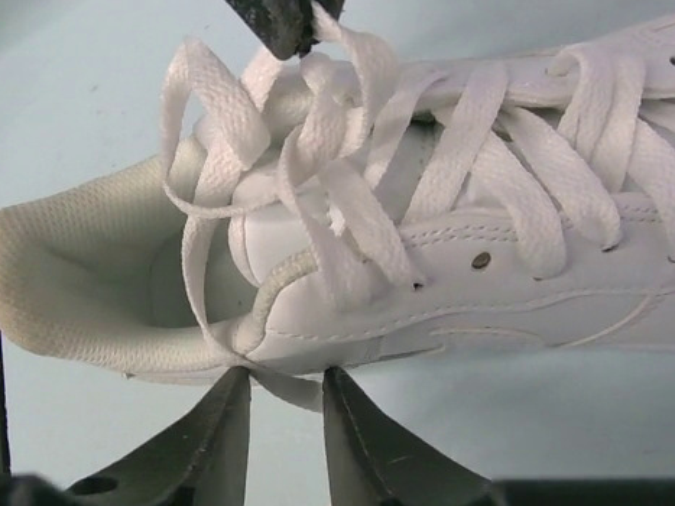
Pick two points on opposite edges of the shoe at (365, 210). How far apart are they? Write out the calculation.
Actual span ≈ 6.9 cm
Endpoints: (357, 33), (373, 361)
Span in the image = √((373 - 357)² + (361 - 33)²) = 328 px
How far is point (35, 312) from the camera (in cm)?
15.7
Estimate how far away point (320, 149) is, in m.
0.108
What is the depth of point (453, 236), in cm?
10.8
